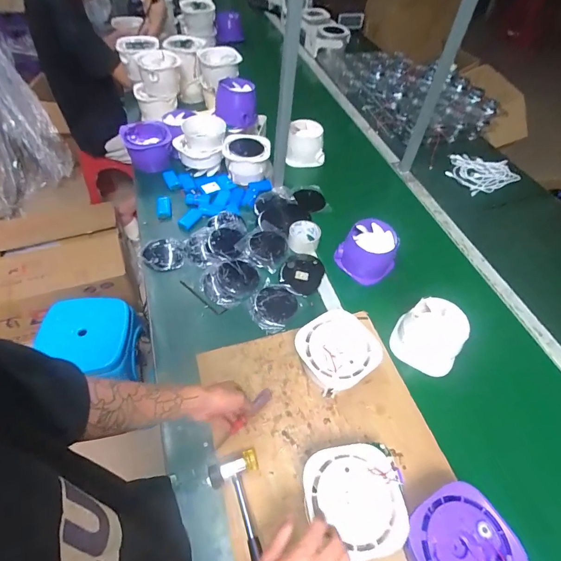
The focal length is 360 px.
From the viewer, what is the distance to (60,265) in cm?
141.1

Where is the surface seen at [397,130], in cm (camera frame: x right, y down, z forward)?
(45.6, -58.5, 140.1)

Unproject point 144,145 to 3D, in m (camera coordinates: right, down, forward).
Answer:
(-0.405, -0.403, 1.070)

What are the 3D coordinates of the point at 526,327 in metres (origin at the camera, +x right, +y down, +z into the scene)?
(0.587, 0.111, 0.858)

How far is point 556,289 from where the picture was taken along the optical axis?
3.608 ft

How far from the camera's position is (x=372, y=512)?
1.698 ft

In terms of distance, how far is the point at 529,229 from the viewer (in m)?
1.155

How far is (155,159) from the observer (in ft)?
3.598

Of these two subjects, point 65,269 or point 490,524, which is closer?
point 490,524

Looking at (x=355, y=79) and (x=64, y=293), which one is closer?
(x=64, y=293)

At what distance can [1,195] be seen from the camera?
1739 millimetres

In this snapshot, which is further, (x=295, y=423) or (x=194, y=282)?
(x=194, y=282)

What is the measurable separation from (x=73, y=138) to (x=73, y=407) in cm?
195.4

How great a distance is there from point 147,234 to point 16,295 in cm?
80.7

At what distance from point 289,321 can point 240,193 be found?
17.97 inches

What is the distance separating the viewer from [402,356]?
788 mm

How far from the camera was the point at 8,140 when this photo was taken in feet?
6.200

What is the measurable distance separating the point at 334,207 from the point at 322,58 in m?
1.205

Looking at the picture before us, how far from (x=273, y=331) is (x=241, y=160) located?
0.557 metres

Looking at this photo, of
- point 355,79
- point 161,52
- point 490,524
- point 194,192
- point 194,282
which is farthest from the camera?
point 355,79

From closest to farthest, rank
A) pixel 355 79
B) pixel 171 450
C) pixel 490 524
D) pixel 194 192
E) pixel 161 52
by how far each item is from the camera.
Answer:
pixel 490 524 < pixel 171 450 < pixel 194 192 < pixel 161 52 < pixel 355 79

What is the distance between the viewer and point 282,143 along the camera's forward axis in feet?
3.424

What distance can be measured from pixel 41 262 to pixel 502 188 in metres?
1.716
